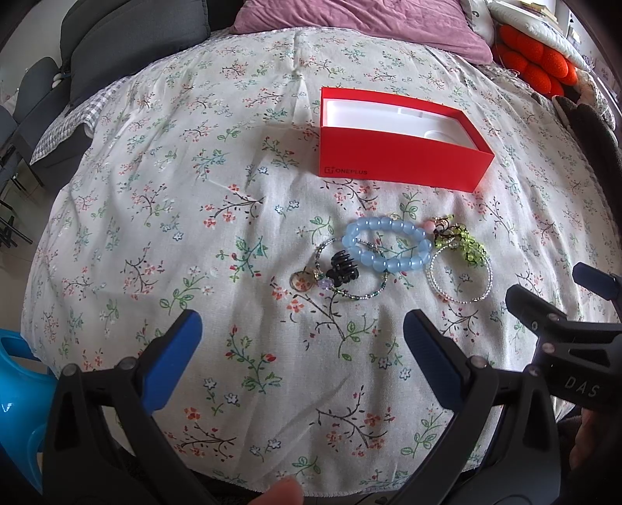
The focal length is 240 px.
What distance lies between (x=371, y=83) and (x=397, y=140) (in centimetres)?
22.5

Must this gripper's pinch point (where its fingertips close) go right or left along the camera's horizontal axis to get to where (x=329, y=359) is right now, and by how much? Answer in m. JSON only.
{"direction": "right", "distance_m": 0.020}

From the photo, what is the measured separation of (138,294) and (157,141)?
24.0 centimetres

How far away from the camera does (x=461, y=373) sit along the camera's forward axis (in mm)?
57

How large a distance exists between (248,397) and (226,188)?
18.4 cm

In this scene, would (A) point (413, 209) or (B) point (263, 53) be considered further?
(B) point (263, 53)

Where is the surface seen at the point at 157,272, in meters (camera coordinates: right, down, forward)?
(-0.123, 0.024, 0.178)

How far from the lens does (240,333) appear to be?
15.8cm

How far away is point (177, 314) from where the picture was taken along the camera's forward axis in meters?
0.161

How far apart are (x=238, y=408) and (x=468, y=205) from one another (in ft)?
0.910

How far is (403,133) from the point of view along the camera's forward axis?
211 mm

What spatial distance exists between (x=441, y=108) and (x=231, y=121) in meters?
0.267

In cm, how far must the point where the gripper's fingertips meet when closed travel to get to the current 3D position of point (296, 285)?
4.7

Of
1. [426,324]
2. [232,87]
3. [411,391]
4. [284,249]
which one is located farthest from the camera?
[232,87]

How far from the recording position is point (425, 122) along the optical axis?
0.222m

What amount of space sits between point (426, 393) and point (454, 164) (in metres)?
0.203

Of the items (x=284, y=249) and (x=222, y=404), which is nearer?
(x=222, y=404)

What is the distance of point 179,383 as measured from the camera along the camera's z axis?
0.137 m

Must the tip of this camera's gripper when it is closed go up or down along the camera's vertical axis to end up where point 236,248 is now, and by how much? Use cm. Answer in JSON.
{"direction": "up", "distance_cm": 3.2}

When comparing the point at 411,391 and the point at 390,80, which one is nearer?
the point at 411,391

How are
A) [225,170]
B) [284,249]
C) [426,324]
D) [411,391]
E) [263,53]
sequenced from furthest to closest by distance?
[263,53], [225,170], [284,249], [411,391], [426,324]

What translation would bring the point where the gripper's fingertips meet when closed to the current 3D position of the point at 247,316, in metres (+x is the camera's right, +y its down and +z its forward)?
(-0.038, 0.017, 0.034)

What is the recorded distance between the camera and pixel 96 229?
0.223m

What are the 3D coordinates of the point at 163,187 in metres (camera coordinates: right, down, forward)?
(-0.153, -0.064, 0.231)

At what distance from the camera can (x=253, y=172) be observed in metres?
0.227

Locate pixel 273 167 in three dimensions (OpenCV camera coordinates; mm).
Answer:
(-28, -77, 228)

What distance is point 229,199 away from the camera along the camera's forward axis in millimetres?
214
